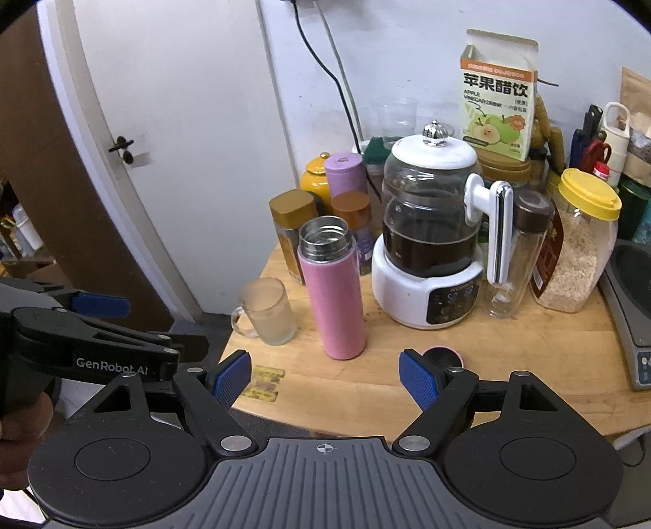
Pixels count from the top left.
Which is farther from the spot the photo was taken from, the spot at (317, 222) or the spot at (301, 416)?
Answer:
the spot at (301, 416)
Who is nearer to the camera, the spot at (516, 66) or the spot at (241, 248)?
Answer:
the spot at (516, 66)
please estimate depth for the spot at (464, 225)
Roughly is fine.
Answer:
around 321 mm
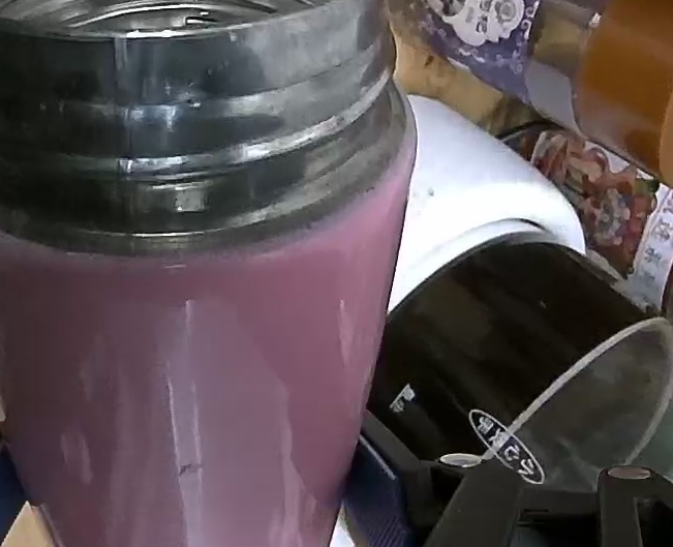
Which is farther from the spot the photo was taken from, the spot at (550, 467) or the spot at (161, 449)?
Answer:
the spot at (550, 467)
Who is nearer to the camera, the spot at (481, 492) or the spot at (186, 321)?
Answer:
the spot at (186, 321)
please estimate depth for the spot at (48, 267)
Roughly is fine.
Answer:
around 62 mm
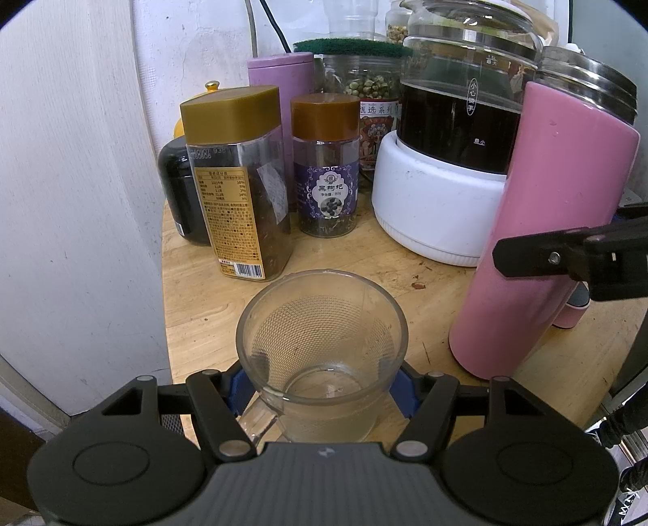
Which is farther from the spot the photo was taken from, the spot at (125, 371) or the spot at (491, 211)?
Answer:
the spot at (125, 371)
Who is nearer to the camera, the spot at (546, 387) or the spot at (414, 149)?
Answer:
the spot at (546, 387)
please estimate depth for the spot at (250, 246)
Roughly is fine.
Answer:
around 232 mm
